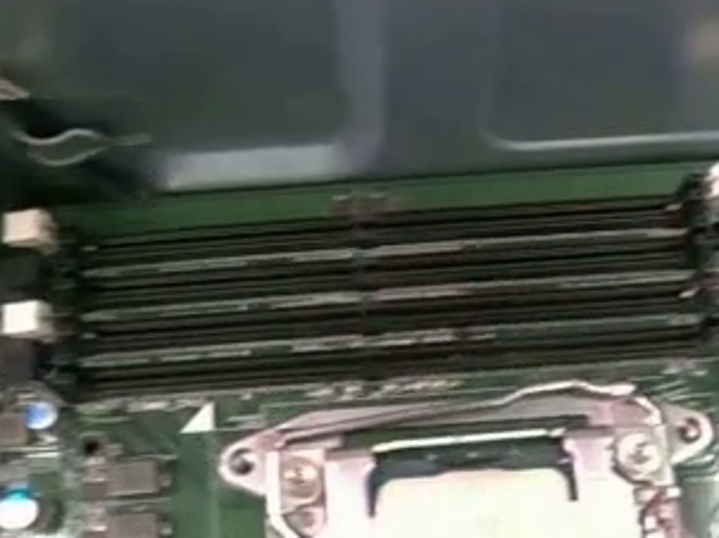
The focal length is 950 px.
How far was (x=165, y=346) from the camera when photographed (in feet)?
0.675

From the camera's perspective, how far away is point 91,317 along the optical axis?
0.679ft

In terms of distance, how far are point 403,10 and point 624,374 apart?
0.088m

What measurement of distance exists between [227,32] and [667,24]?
0.079m

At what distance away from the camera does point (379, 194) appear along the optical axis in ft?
0.713

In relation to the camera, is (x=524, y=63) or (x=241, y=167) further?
(x=241, y=167)

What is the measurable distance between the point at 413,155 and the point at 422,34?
42 millimetres

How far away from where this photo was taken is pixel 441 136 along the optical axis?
20.7 centimetres

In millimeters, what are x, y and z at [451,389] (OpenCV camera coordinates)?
(20, 26, 200)

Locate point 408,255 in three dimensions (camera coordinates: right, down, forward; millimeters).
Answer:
(11, -2, 210)

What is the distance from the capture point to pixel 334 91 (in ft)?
0.634

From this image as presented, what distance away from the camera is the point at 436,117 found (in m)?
0.200

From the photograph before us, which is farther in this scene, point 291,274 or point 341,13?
point 291,274

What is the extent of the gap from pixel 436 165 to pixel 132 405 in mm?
86

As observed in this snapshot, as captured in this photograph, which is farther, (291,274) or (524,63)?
(291,274)

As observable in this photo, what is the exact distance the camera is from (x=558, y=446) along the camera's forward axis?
18.9 cm

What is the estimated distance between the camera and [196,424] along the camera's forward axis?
200 mm
